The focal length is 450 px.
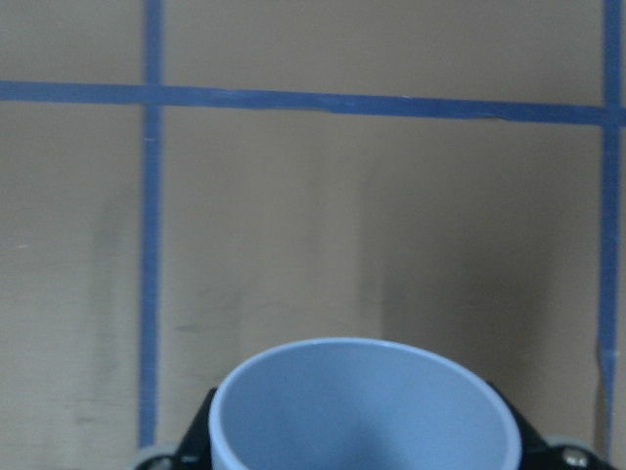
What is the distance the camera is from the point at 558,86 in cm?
22.9

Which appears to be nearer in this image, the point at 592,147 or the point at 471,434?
the point at 471,434

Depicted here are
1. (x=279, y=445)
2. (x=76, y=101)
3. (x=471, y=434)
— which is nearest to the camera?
(x=471, y=434)

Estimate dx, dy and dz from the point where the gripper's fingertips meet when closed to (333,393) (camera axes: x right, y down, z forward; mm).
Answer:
(-5, 0, 8)

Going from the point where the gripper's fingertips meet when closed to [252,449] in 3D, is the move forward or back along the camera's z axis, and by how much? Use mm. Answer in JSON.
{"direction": "back", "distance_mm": 51}

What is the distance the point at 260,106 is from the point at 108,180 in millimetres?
86

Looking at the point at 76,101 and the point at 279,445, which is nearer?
the point at 279,445

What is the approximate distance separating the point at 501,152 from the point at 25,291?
0.827 feet

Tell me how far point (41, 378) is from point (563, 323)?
0.270m

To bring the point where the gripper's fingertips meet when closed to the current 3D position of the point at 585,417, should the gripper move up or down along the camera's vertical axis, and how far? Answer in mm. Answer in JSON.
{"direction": "down", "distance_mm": 36}

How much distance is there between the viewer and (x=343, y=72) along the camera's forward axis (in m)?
0.229

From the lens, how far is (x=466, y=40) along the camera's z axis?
22.9cm

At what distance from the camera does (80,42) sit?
0.228 m

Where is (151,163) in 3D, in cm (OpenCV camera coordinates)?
(-8.2, -3.7, 23.0)

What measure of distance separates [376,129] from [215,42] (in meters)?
0.092

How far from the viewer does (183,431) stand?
23.3 cm

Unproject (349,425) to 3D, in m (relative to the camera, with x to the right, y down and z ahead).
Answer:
(0.013, 0.069, 0.167)

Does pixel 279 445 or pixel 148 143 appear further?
pixel 148 143

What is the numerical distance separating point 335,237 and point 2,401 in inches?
7.53

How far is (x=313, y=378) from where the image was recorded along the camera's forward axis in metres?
0.167

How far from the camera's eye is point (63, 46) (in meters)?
0.228

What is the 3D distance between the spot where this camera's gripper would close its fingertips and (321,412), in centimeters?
1.3

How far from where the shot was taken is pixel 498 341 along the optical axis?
9.16 inches

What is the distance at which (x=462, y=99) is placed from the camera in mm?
229

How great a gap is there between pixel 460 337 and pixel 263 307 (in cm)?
10.2

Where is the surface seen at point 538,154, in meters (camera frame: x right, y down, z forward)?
(0.114, -0.042, 0.230)

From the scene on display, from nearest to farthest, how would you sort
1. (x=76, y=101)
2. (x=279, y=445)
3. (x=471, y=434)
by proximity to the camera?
(x=471, y=434), (x=279, y=445), (x=76, y=101)
